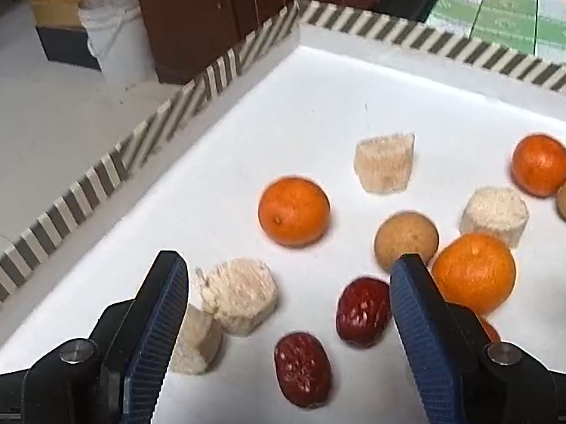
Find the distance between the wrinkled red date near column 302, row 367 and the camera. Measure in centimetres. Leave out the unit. 14.6
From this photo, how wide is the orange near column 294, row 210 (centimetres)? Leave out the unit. 3.0
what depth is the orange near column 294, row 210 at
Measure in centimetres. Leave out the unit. 19.2
